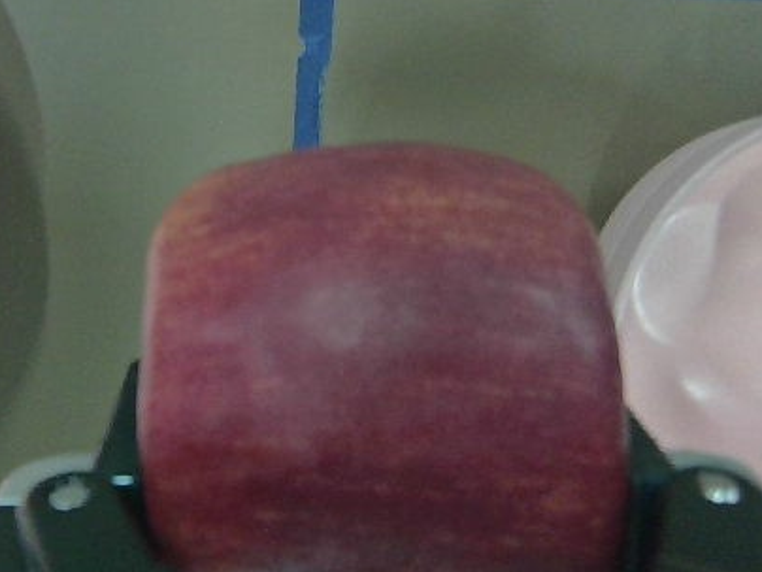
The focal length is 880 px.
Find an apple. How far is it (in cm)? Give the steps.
Location: (383, 397)
Opposite edges: (140, 396), (621, 396)
Span in pixels = 621 - 140 = 481 px
Actual span ≈ 6.9 cm
Distance from the camera = focal length · actual span / span in pixels = 880 · 6.9 / 481 = 12.6 cm
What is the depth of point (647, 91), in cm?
26.9
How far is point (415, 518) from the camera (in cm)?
11.8
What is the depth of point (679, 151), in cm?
25.5
